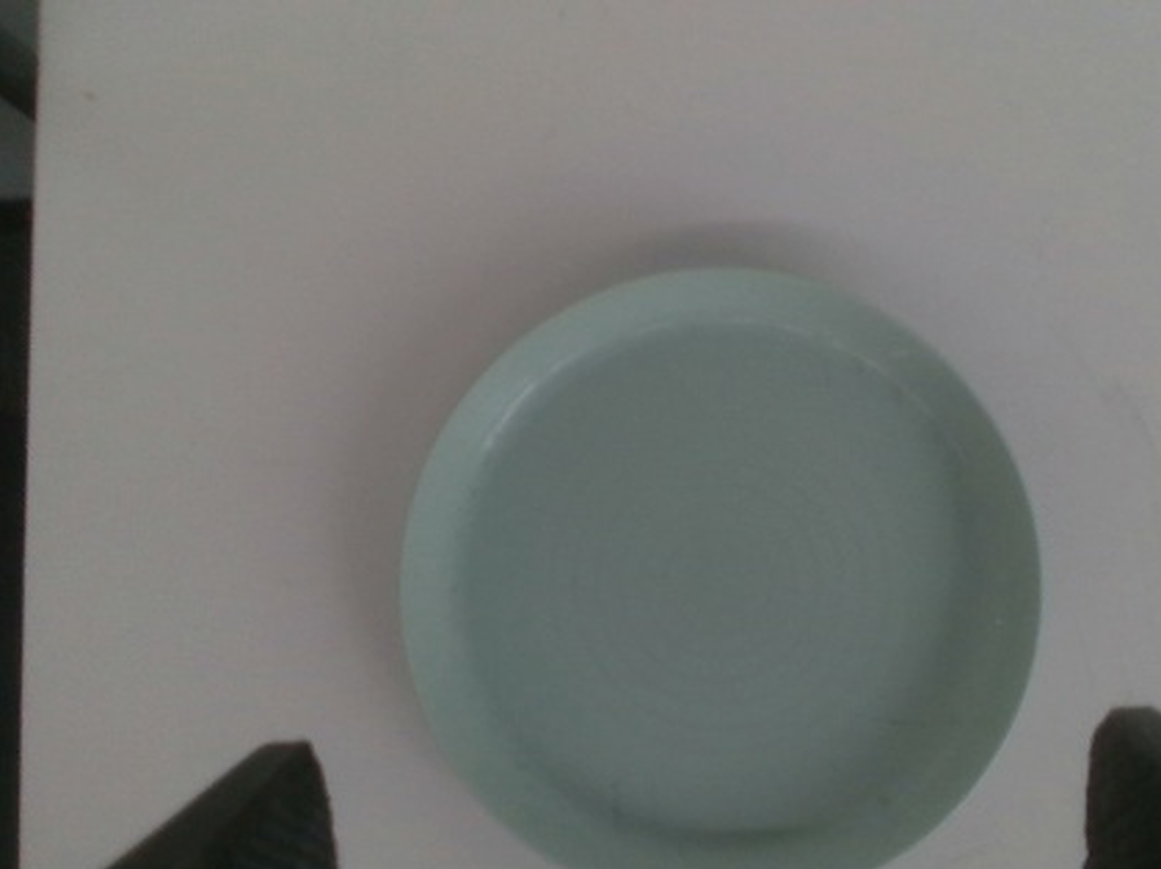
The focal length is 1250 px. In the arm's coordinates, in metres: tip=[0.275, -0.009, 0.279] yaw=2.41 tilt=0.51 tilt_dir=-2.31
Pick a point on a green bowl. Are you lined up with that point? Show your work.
Green bowl: at (721, 583)
Spot straight below the gripper: (699, 726)
Offset right in the image: about 0.008 m
Offset up in the image: about 0.042 m
Image right, in the arm's axes = (cos(yaw), sin(yaw)) = (cos(2.41), sin(2.41)) = (-0.744, 0.668)
Image up, in the arm's axes = (-sin(yaw), cos(yaw)) = (-0.668, -0.744)
Move = offset right * image right + offset up * image up = 0.008 * (-0.744, 0.668) + 0.042 * (-0.668, -0.744) = (-0.034, -0.026) m
Target = tip + move = (0.275, -0.009) + (-0.034, -0.026) = (0.241, -0.035) m
Length of the move = sqrt((-0.034)^2 + (-0.026)^2) = 0.043 m
Lined up (within 0.02 m)? 0.043 >= 0.02, so no
